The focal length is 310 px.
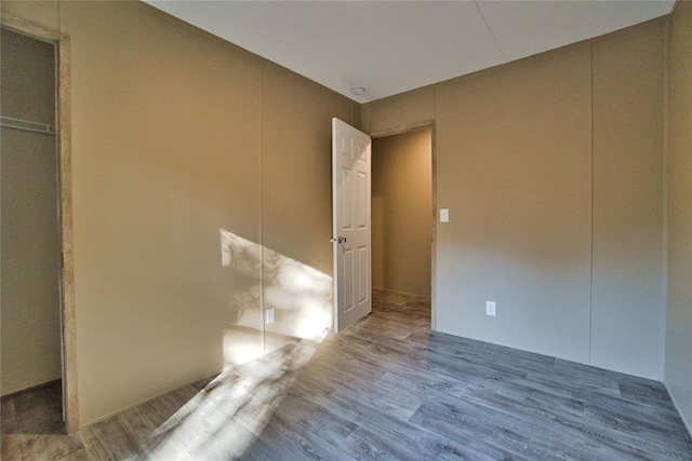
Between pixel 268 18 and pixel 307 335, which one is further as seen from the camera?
pixel 307 335

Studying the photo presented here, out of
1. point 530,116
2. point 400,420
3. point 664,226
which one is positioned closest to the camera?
point 400,420

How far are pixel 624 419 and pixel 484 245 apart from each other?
1414mm

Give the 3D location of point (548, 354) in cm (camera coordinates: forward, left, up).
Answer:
(246, -162, -99)

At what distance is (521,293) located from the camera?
8.39 feet

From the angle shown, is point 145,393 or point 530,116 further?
point 530,116

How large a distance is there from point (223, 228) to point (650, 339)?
3048mm

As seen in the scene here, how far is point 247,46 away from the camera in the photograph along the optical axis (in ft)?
7.50

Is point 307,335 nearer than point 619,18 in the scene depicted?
No

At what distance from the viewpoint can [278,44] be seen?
2262 mm

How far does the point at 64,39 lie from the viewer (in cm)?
155

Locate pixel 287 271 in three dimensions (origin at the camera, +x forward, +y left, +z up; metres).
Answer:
(2.69, 0.52, -0.36)

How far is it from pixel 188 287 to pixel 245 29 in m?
1.78

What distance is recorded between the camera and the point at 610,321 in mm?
2205

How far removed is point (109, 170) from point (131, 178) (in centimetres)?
11

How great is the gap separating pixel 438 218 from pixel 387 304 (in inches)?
58.7

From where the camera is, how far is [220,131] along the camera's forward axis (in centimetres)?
220

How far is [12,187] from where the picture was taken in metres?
1.92

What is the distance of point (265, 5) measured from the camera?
185 cm

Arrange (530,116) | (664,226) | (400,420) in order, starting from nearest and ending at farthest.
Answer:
(400,420) → (664,226) → (530,116)

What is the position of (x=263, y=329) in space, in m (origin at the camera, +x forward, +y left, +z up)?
(2.51, 0.67, -0.81)

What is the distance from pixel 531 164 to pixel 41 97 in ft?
11.6

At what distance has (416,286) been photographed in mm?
4383
